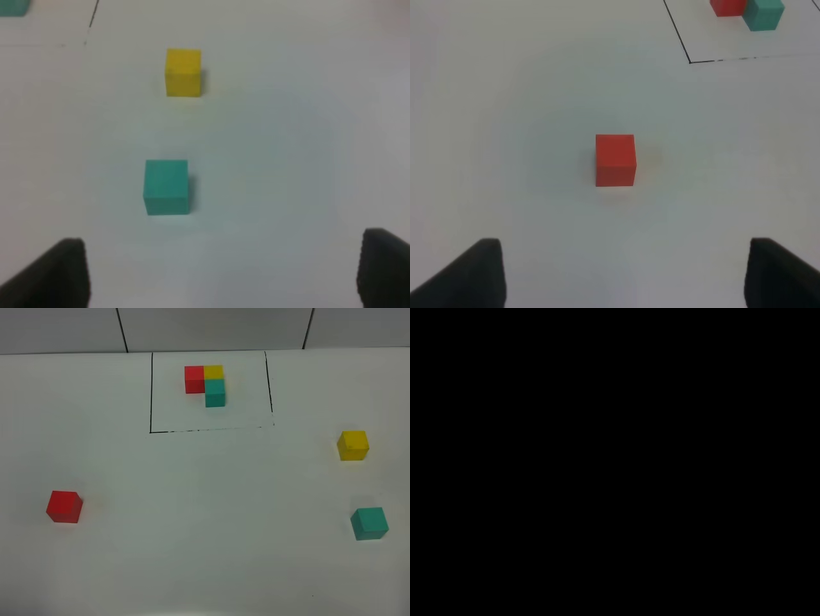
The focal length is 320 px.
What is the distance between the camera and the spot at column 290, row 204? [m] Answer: 0.366 meters
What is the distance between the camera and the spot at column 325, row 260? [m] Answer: 0.333 meters
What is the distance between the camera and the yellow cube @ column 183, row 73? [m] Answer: 0.416 meters
